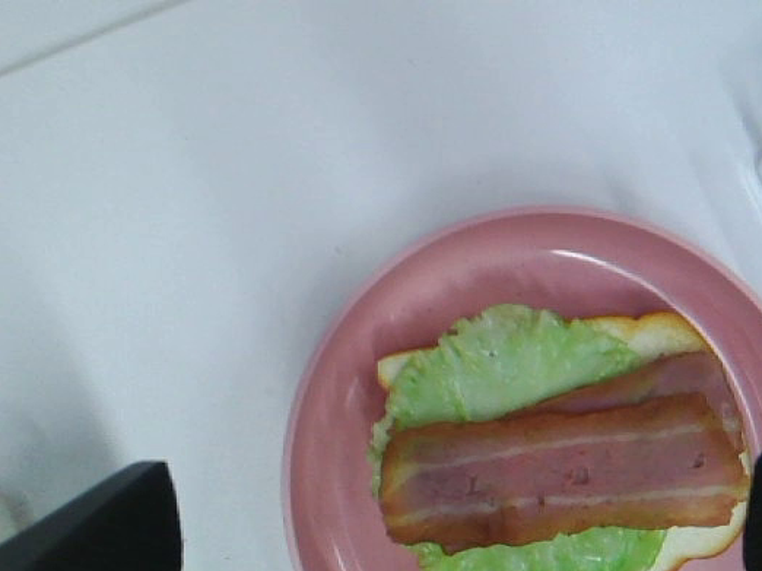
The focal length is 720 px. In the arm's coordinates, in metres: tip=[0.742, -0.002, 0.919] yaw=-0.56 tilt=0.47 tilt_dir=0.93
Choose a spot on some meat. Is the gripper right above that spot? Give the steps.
Meat: at (513, 481)
Where the gripper would land: (436, 445)
Gap right in the picture ≈ 0.028 m
Gap up in the picture ≈ -0.012 m
Picture right, in the arm's axes = (cos(yaw), sin(yaw)) = (cos(-0.56), sin(-0.56)) = (0.847, -0.531)
Picture up, in the arm's axes = (-sin(yaw), cos(yaw)) = (0.531, 0.847)
Move = gap right * picture right + gap up * picture up = 0.028 * (0.847, -0.531) + (-0.012) * (0.531, 0.847) = (0.017, -0.025) m
New position = tip + move = (0.742, -0.002) + (0.017, -0.025) = (0.759, -0.027) m
Distance to move = sqrt(0.017^2 + (-0.025)^2) = 0.030 m
Lined up (within 0.02 m)? 0.030 >= 0.02, so no
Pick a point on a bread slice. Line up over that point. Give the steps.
Bread slice: at (659, 335)
Where the gripper would land: (436, 445)
Gap right in the picture ≈ 0.087 m
Gap up in the picture ≈ 0.044 m
Picture right, in the arm's axes = (cos(yaw), sin(yaw)) = (cos(-0.56), sin(-0.56)) = (0.847, -0.531)
Picture up, in the arm's axes = (-sin(yaw), cos(yaw)) = (0.531, 0.847)
Move = gap right * picture right + gap up * picture up = 0.087 * (0.847, -0.531) + 0.044 * (0.531, 0.847) = (0.097, -0.009) m
New position = tip + move = (0.742, -0.002) + (0.097, -0.009) = (0.839, -0.011) m
Distance to move = sqrt(0.097^2 + (-0.009)^2) = 0.097 m
Lined up to begin with (within 0.02 m)? 0.097 >= 0.02, so no
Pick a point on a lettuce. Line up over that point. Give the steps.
Lettuce: at (505, 358)
Where the gripper would land: (436, 445)
Gap right in the picture ≈ 0.026 m
Gap up in the picture ≈ 0.033 m
Picture right, in the arm's axes = (cos(yaw), sin(yaw)) = (cos(-0.56), sin(-0.56)) = (0.847, -0.531)
Picture up, in the arm's axes = (-sin(yaw), cos(yaw)) = (0.531, 0.847)
Move = gap right * picture right + gap up * picture up = 0.026 * (0.847, -0.531) + 0.033 * (0.531, 0.847) = (0.040, 0.014) m
New position = tip + move = (0.742, -0.002) + (0.040, 0.014) = (0.782, 0.012) m
Distance to move = sqrt(0.040^2 + 0.014^2) = 0.042 m
Lined up to begin with (within 0.02 m)? 0.042 >= 0.02, so no
